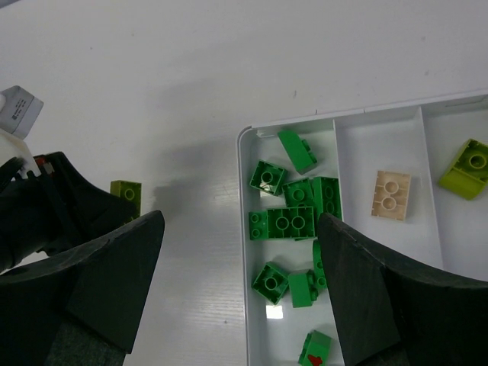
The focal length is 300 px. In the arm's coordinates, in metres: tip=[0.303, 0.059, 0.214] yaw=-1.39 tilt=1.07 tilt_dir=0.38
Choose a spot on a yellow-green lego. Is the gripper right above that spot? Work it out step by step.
Yellow-green lego: at (473, 168)
Going straight down, the gripper lands at: (302, 225)
Error right in the image: about 0.156 m
Error up in the image: about 0.051 m
Image right, in the arm's axes = (cos(yaw), sin(yaw)) = (cos(-1.39), sin(-1.39)) = (0.180, -0.984)
Image up, in the arm's axes = (-sin(yaw), cos(yaw)) = (0.984, 0.180)
Move = error right * image right + error up * image up = 0.156 * (0.180, -0.984) + 0.051 * (0.984, 0.180) = (0.078, -0.144) m
New position = tip + move = (0.303, 0.059) + (0.078, -0.144) = (0.381, -0.085) m
Length of the move = sqrt(0.078^2 + (-0.144)^2) = 0.164 m
Lined up (within 0.02 m)? 0.164 >= 0.02, so no
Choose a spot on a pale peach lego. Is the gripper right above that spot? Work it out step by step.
Pale peach lego: at (390, 192)
Going straight down, the gripper lands at: (302, 225)
Error right in the image: about 0.085 m
Error up in the image: about 0.031 m
Image right, in the arm's axes = (cos(yaw), sin(yaw)) = (cos(-1.39), sin(-1.39)) = (0.180, -0.984)
Image up, in the arm's axes = (-sin(yaw), cos(yaw)) = (0.984, 0.180)
Move = error right * image right + error up * image up = 0.085 * (0.180, -0.984) + 0.031 * (0.984, 0.180) = (0.046, -0.078) m
New position = tip + move = (0.303, 0.059) + (0.046, -0.078) = (0.349, -0.019) m
Length of the move = sqrt(0.046^2 + (-0.078)^2) = 0.091 m
Lined up (within 0.02 m)? 0.091 >= 0.02, so no
